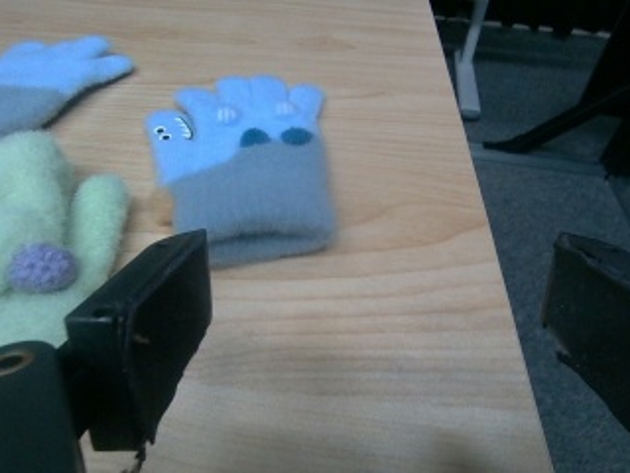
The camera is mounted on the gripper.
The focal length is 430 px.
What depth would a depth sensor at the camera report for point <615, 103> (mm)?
Around 1021 mm.
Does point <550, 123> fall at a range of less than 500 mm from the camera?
Nope.
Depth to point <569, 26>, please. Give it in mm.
Around 1699 mm.
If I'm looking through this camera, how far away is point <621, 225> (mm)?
Around 1001 mm.
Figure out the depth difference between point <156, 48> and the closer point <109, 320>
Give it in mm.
Around 216 mm.
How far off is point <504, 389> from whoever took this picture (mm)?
Around 123 mm.
